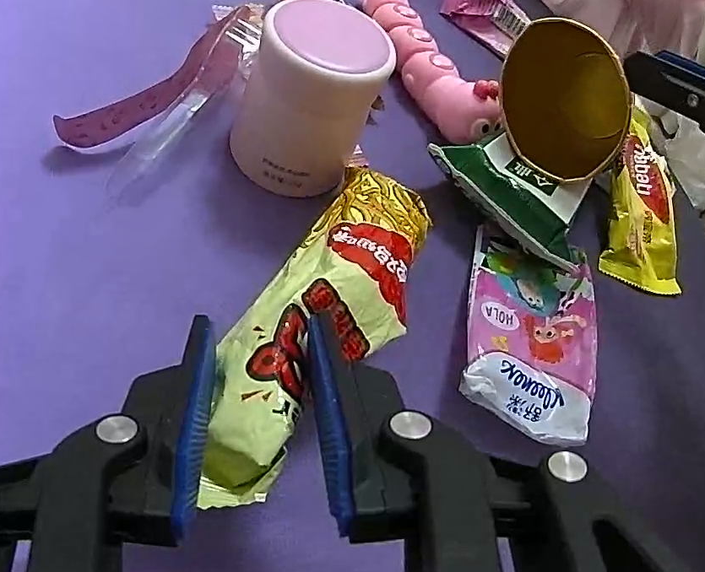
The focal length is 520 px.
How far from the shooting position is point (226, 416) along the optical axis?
0.113 metres

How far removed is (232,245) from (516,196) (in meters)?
0.125

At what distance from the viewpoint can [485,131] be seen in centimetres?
25.1

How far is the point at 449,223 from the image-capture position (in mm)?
241

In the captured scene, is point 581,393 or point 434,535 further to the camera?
point 581,393

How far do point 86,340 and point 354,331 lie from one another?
8.4cm

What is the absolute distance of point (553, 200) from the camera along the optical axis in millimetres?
225

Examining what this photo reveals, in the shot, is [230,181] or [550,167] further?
[550,167]

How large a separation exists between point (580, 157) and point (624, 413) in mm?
127

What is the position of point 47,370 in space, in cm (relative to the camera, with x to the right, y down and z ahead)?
(-9.1, 2.9, 13.8)

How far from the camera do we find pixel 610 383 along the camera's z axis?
0.236 m

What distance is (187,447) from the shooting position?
0.077 meters

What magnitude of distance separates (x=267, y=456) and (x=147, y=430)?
0.037 metres

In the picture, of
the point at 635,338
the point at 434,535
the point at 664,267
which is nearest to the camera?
the point at 434,535

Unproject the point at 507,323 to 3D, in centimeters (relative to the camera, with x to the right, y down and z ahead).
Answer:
(6.4, 1.6, 20.6)

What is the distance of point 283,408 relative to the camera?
0.117 meters

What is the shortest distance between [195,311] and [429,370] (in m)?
0.090

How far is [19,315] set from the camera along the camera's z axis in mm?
141

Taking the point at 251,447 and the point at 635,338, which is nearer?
the point at 251,447

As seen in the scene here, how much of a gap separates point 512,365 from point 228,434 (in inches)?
4.62

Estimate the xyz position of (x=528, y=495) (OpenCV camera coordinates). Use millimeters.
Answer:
(29, 34, 76)

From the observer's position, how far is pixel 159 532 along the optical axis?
0.065 metres

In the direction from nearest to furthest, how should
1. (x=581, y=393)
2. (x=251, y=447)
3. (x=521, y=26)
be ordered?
(x=251, y=447) → (x=581, y=393) → (x=521, y=26)
